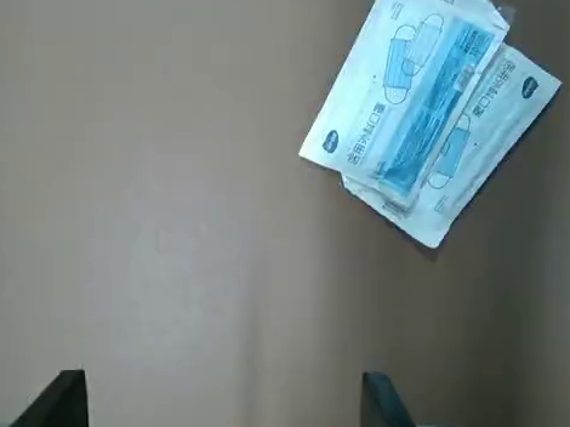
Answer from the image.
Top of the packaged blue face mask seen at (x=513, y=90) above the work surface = 19 mm
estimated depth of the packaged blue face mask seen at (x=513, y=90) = 545 mm
